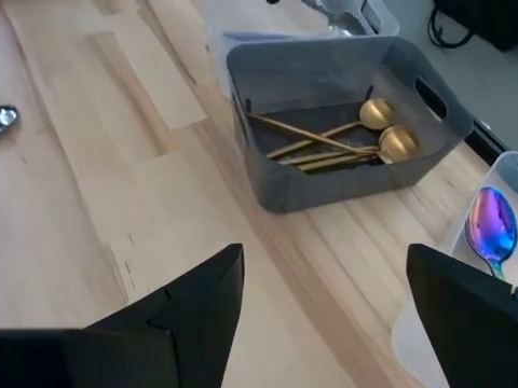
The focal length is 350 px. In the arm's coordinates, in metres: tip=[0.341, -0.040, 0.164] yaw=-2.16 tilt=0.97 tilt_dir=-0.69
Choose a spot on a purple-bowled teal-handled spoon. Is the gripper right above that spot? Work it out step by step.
Purple-bowled teal-handled spoon: pixel (491, 231)
Where the gripper would land: (278, 357)
Error right in the picture ≈ 0.181 m
Error up in the picture ≈ 0.100 m
Picture right, in the arm's axes = (cos(yaw), sin(yaw)) = (cos(-2.16), sin(-2.16)) = (-0.556, -0.831)
Picture up, in the arm's axes = (-sin(yaw), cos(yaw)) = (0.831, -0.556)
Move = error right × picture right + error up × picture up = 0.181 × (-0.556, -0.831) + 0.100 × (0.831, -0.556) = (-0.018, -0.206) m
Goal = tip + move = (0.341, -0.040) + (-0.018, -0.206) = (0.323, -0.246) m
Distance to move = √((-0.018)² + (-0.206)²) = 0.207 m
Lined up (within 0.02 m)? 0.207 ≥ 0.02, so no
